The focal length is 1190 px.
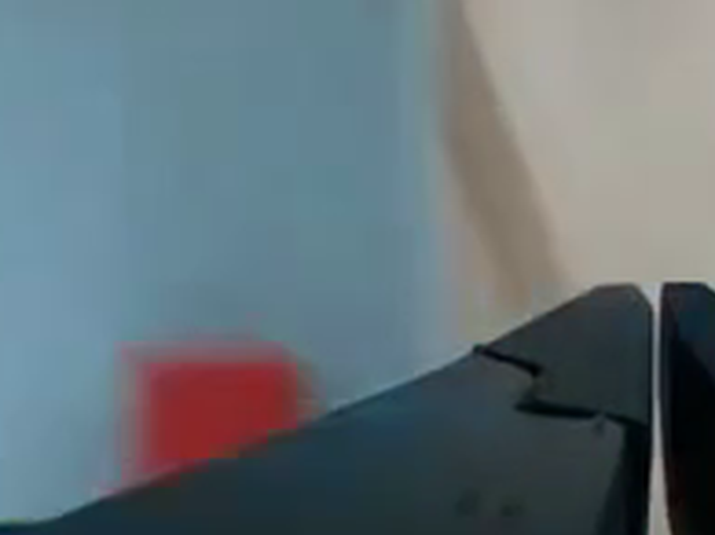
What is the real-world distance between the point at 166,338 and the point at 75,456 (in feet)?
0.095

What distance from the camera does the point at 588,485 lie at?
0.063m

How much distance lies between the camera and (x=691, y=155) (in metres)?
0.288

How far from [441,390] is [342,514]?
2.5 cm

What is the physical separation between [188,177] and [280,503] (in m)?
0.222

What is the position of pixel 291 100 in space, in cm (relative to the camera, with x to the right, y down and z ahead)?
(-1.5, -3.9, 28.0)

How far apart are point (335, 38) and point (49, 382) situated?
100mm

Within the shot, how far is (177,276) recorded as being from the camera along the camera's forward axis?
268mm

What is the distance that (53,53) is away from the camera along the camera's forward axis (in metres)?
0.277

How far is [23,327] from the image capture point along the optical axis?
26.3cm

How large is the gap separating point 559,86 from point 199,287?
0.098 m

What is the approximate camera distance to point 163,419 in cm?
23.8

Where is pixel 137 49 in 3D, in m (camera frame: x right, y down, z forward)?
(-0.049, -0.050, 0.279)

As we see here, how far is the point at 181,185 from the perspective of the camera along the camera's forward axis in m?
0.272

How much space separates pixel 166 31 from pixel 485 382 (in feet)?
0.705

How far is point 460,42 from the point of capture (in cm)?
28.9

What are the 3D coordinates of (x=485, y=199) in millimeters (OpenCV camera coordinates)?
(31, -16, 280)

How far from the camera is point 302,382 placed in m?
0.264
